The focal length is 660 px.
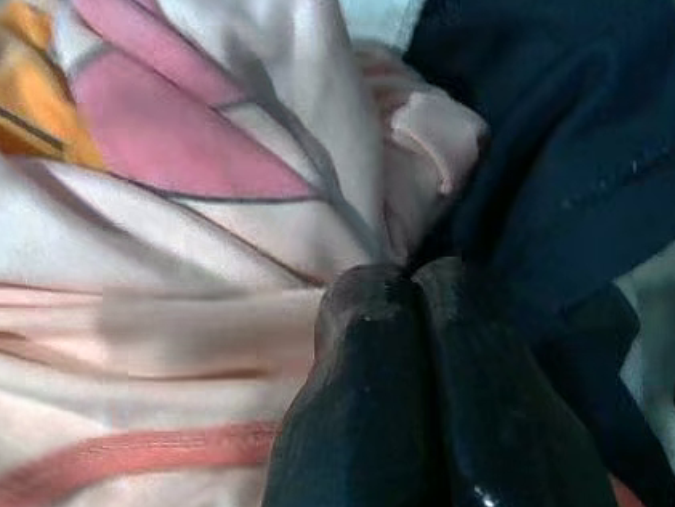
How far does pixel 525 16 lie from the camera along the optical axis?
0.174 meters

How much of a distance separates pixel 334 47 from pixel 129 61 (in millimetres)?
51

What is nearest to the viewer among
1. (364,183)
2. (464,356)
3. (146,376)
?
(464,356)

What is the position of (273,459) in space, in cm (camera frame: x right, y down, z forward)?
(-0.7, 2.1, 6.7)

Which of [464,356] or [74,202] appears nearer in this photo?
[464,356]

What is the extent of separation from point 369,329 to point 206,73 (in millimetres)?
94

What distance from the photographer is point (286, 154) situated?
143 millimetres

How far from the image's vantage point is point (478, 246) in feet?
0.531

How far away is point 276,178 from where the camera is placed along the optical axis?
136 mm

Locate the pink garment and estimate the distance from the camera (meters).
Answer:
(169,193), 0.129 meters

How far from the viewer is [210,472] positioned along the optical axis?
0.123 metres

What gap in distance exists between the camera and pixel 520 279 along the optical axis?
5.80 inches

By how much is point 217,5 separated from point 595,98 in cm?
9.6

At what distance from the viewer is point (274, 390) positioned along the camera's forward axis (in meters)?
0.120

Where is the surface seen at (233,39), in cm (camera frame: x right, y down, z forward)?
(-2.4, -5.1, 15.4)

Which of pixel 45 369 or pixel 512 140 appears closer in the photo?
pixel 45 369

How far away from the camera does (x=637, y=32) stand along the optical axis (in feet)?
0.542
